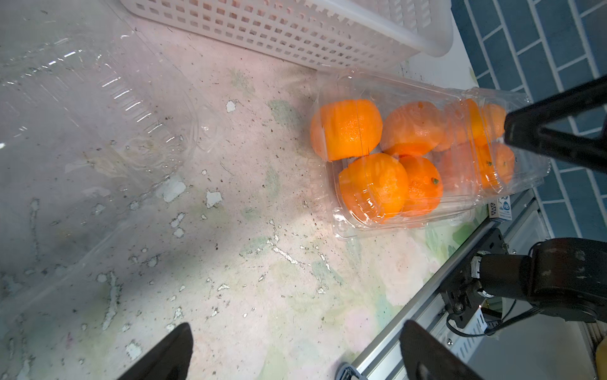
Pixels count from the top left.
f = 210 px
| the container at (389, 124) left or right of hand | right |
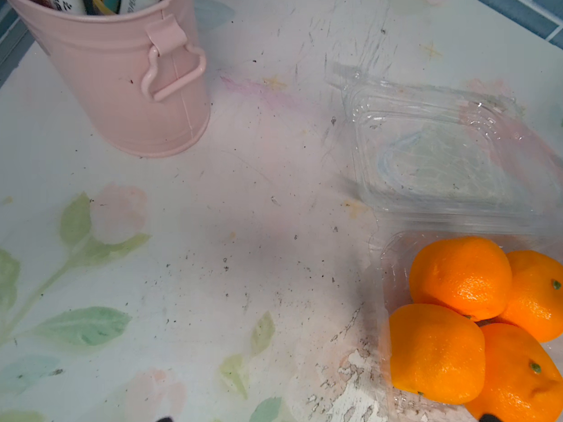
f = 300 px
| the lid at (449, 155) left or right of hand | right |
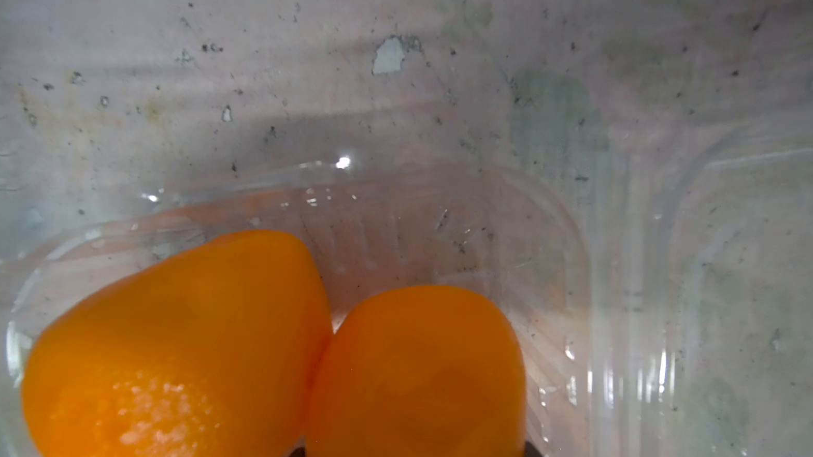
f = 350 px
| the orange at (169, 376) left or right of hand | left |
